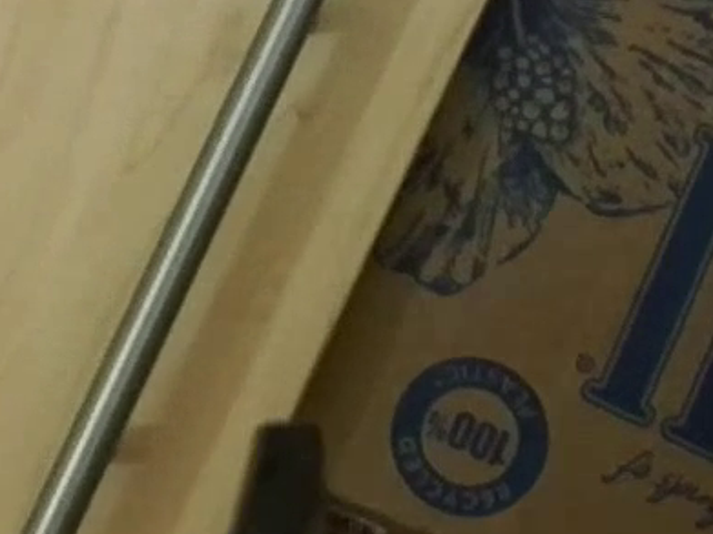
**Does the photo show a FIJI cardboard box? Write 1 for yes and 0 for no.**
1

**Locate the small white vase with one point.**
I can't find the small white vase in this picture.

